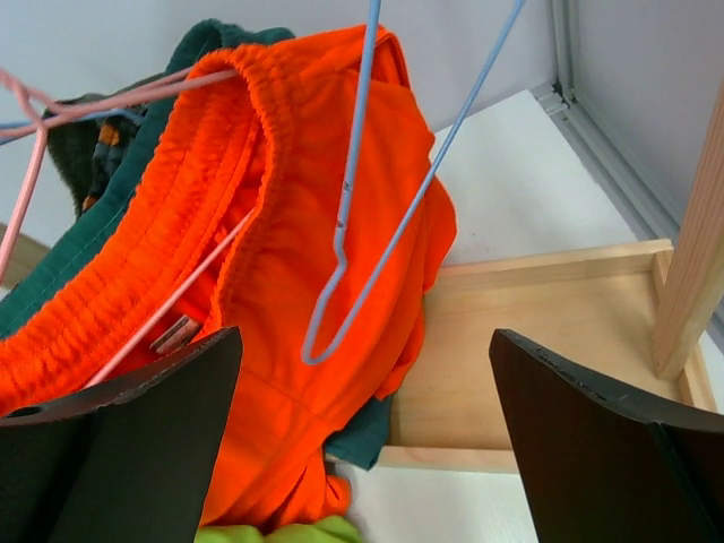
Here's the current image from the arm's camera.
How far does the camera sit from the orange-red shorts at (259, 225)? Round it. I'd say 0.26 m.
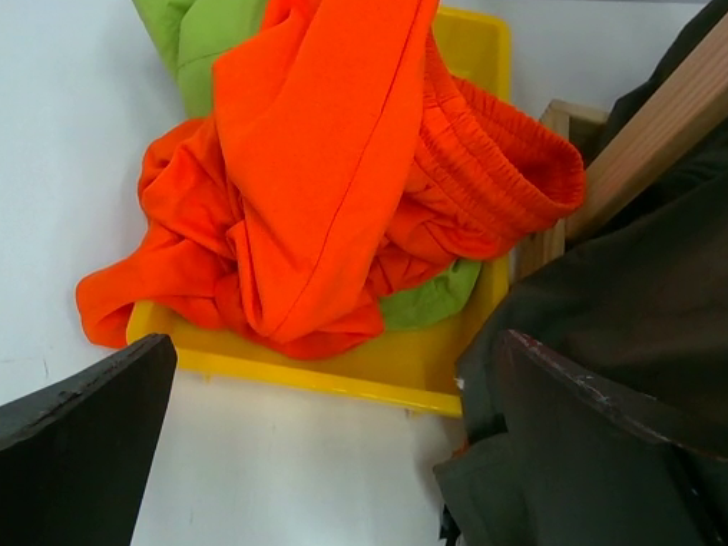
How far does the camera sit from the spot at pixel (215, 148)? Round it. I'd say 0.35 m.
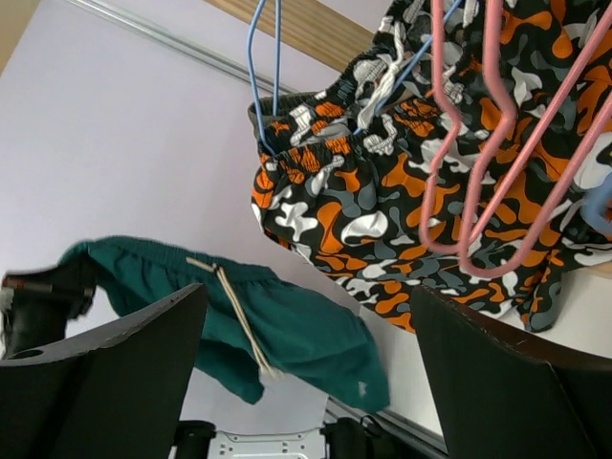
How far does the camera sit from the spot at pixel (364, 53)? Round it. I'd say 0.28 m.
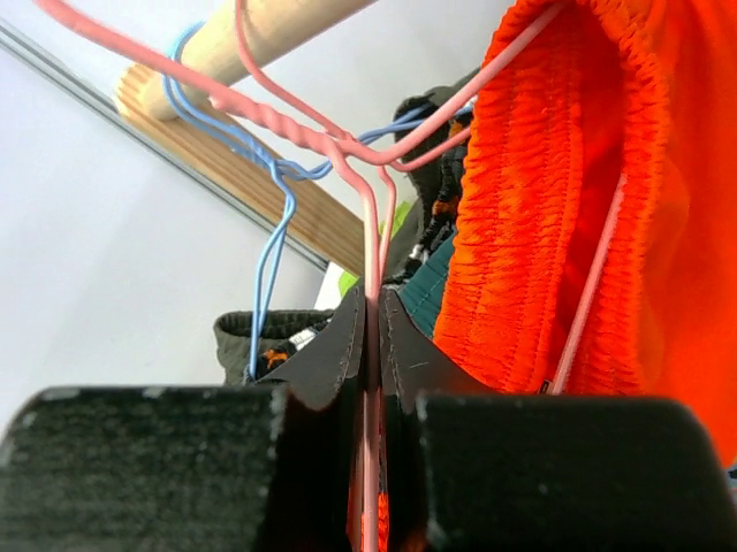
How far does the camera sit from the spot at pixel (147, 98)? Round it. I'd say 0.29 m.
